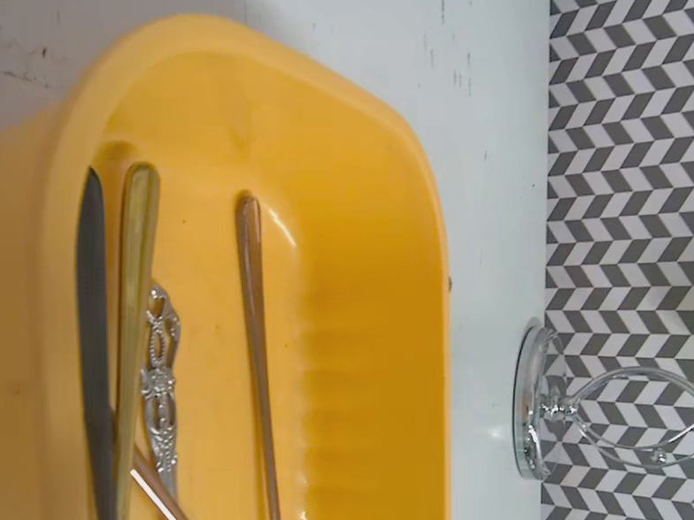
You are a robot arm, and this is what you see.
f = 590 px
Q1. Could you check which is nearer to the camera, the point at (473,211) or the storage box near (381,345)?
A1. the storage box near (381,345)

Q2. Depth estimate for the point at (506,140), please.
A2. about 23.9 inches

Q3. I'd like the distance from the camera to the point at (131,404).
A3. about 6.9 inches

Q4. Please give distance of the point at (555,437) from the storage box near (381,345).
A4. about 19.9 inches

